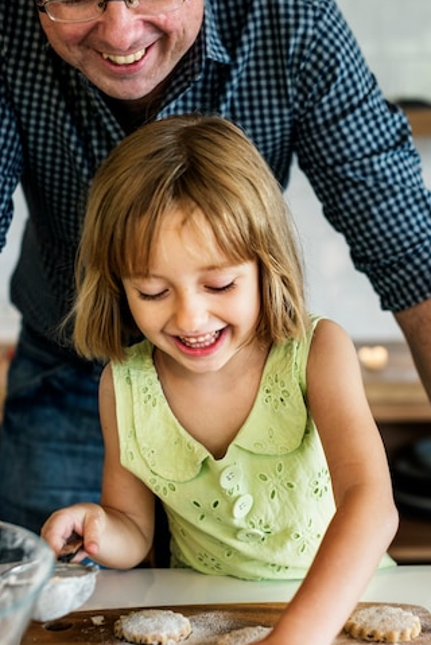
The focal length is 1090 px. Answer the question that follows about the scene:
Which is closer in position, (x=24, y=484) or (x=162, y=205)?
(x=162, y=205)

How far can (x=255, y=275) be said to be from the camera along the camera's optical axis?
1.34 meters

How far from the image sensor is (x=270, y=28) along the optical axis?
1637mm

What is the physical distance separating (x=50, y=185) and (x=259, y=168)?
50 centimetres

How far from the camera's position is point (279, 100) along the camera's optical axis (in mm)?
1654

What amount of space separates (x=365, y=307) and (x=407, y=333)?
184 centimetres

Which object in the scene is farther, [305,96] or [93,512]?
[305,96]

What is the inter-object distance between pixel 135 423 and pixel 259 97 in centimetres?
54

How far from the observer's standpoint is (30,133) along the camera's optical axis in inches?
67.7

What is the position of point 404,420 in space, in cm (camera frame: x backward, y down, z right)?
(-293, 26, 51)

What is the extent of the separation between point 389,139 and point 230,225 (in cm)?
45

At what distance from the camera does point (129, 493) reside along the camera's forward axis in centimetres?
150

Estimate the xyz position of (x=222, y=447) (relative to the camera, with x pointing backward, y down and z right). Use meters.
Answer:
(-1.47, 0.17, 0.01)

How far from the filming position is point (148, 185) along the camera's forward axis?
4.33 feet

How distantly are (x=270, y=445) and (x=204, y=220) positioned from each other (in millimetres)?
326

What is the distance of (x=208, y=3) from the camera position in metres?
1.64

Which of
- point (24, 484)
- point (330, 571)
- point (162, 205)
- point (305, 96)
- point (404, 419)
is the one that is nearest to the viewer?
point (330, 571)

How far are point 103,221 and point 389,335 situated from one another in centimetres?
220

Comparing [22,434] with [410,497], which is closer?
[22,434]

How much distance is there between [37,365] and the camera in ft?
6.64

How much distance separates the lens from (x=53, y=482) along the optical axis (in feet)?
6.40

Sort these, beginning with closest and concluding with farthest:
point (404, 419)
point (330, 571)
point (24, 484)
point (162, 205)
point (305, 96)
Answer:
point (330, 571) < point (162, 205) < point (305, 96) < point (24, 484) < point (404, 419)

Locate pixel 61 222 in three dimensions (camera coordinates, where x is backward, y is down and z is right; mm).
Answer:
(-1815, -165, -255)
